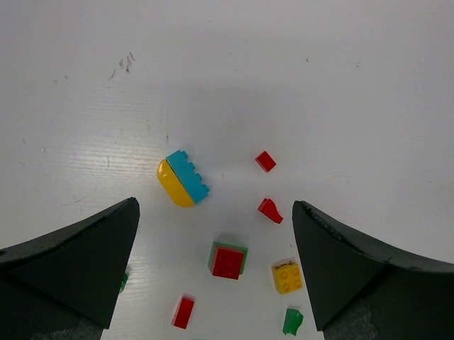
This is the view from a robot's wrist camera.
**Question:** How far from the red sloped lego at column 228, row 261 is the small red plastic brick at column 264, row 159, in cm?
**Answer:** around 13.7 centimeters

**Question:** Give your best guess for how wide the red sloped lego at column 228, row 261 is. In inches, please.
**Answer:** around 1.3 inches

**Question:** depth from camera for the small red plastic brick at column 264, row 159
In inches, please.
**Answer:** around 14.4 inches

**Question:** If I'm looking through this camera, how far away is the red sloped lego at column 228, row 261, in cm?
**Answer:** around 32.3 centimeters

